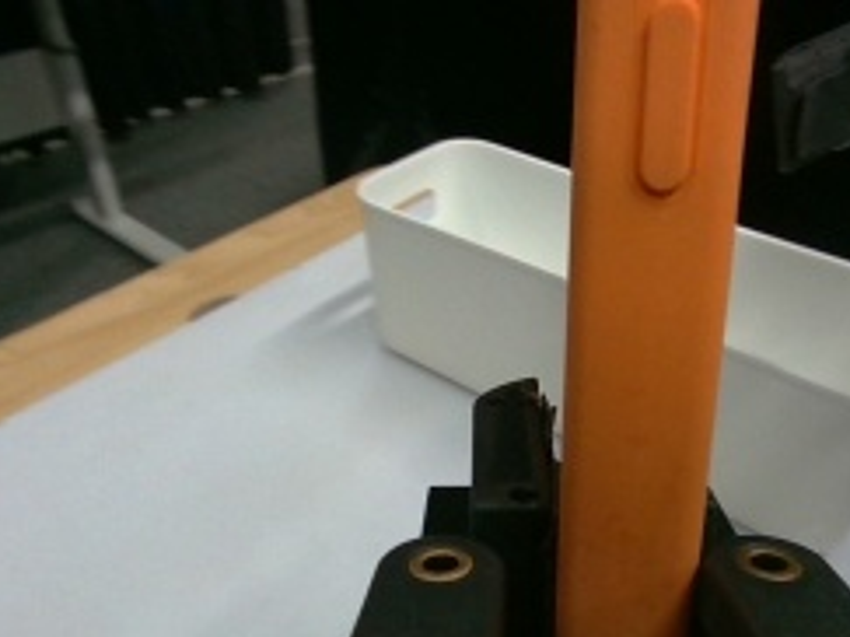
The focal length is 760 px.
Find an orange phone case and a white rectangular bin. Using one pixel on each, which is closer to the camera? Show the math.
Orange phone case: at (662, 47), depth: about 6.0 cm
White rectangular bin: at (848, 337), depth: about 35.4 cm
Comparison: 6.0 < 35.4
Answer: orange phone case
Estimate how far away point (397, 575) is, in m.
0.073
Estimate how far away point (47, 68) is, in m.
1.521
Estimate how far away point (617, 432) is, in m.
0.070
